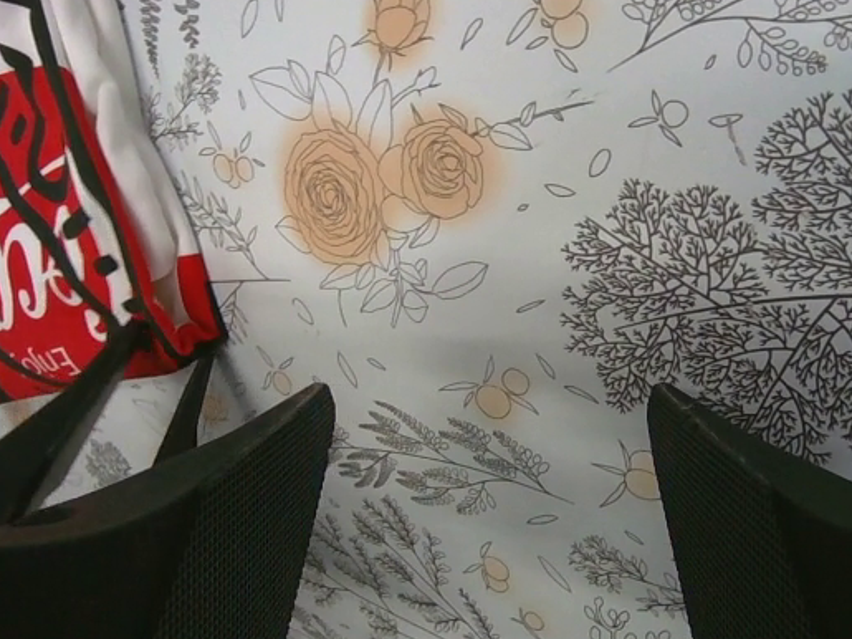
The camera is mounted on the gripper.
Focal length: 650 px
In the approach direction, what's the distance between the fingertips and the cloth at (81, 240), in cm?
8.3 centimetres.
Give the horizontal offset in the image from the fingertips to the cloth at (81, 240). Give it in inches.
5.7 inches left.
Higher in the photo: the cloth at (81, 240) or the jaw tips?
The cloth at (81, 240).
